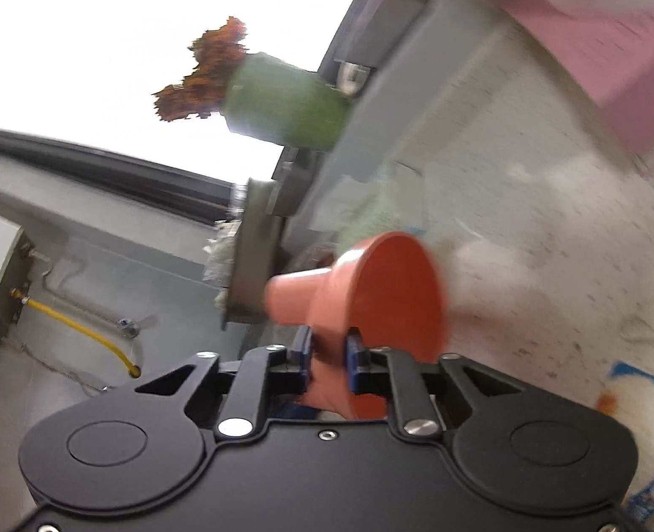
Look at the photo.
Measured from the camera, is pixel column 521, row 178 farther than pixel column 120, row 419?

Yep.

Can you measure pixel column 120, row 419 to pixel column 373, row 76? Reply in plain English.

The 3D distance between pixel column 120, row 419 and pixel column 373, row 76 comes to 38.0 cm.

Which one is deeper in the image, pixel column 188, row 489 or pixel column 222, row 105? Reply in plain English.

When pixel column 222, row 105 and pixel column 188, row 489 are compared by camera distance, the farther is pixel column 222, row 105.

